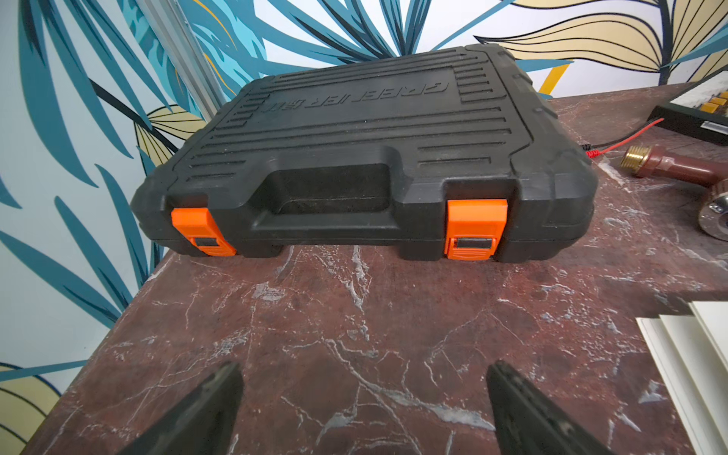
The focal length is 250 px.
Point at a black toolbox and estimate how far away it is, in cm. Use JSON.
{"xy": [354, 149], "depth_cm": 20.8}
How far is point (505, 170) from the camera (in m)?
0.162
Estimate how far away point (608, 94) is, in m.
0.343
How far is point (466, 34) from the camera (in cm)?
34.1
